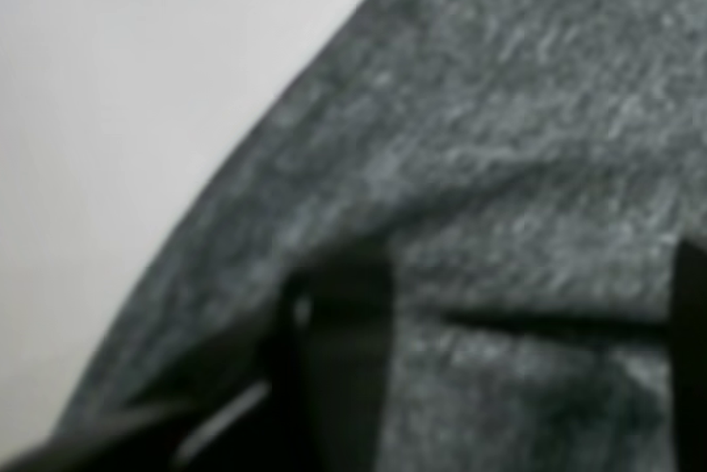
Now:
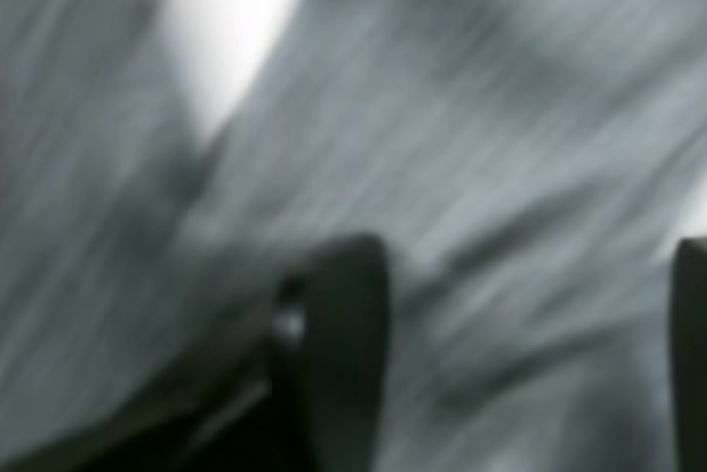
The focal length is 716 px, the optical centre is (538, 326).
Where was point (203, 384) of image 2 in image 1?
on the gripper
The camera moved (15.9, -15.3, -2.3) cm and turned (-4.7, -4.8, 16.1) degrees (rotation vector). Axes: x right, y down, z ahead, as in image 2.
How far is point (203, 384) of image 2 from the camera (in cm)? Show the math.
In image 1: it moves with the camera, so can't triangulate
Depth by eye ≈ 7.6 cm
